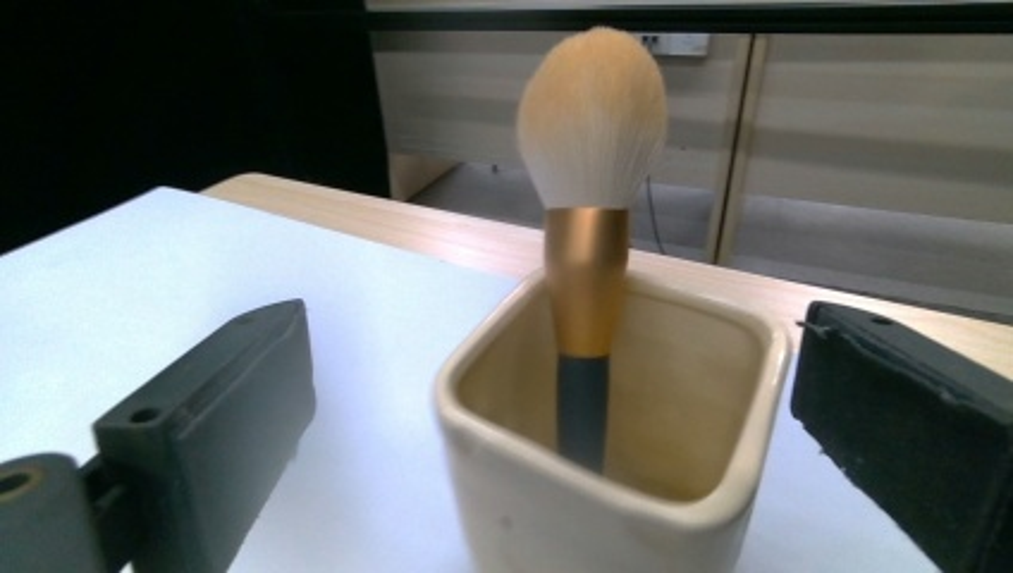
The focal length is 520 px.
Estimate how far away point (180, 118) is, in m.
1.22
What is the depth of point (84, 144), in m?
1.07
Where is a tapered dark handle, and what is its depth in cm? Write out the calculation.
Position in the image: (581, 376)
Edge pixels: (557, 414), (605, 414)
Size in pixels = 605 - 557 = 48 px
Real size ≈ 1.5 cm
Depth = focal length * real size / size in pixels = 520 * 1.5 / 48 = 16.2 cm
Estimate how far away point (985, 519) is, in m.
0.06
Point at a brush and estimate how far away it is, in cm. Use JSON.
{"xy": [593, 113], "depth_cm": 14.4}
